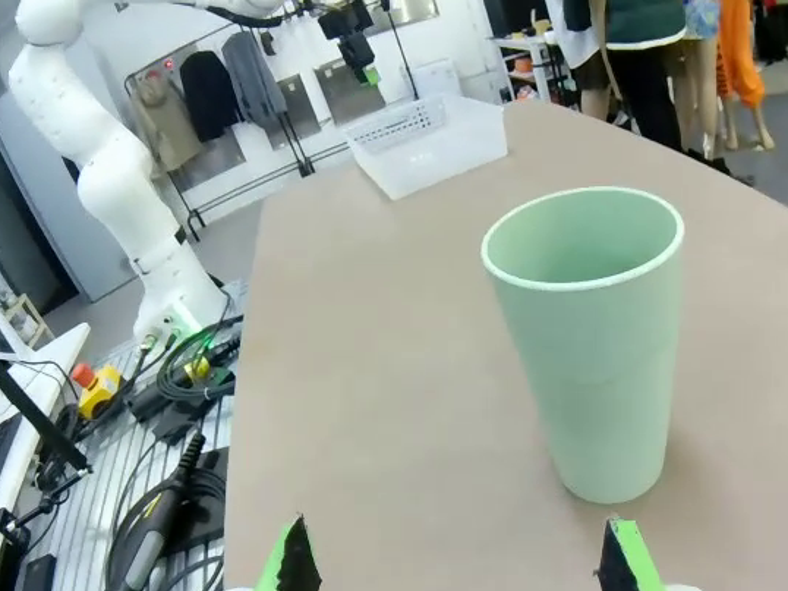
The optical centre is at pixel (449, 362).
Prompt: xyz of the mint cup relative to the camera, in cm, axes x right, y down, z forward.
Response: [6.8, -5.4, 26.2]

